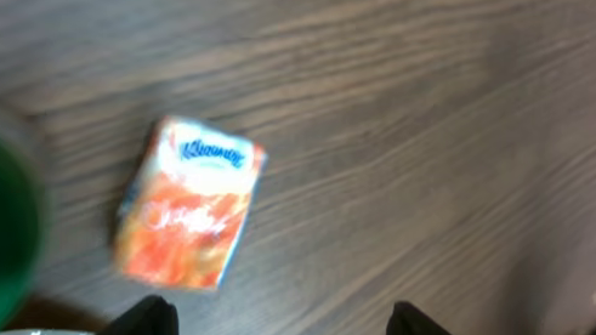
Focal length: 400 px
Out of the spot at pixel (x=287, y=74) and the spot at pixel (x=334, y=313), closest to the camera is the spot at pixel (x=287, y=74).
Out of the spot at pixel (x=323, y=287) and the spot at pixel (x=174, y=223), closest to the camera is the spot at pixel (x=174, y=223).
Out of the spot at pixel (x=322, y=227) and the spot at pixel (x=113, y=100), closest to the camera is the spot at pixel (x=113, y=100).
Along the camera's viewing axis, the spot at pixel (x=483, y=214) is 303 mm out.
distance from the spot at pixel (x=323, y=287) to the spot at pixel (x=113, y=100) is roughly 162 mm
